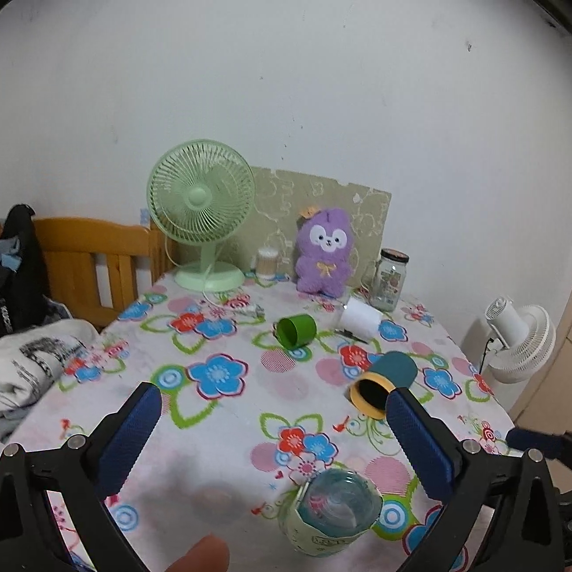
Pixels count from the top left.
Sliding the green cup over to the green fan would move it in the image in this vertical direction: up.
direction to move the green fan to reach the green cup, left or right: right
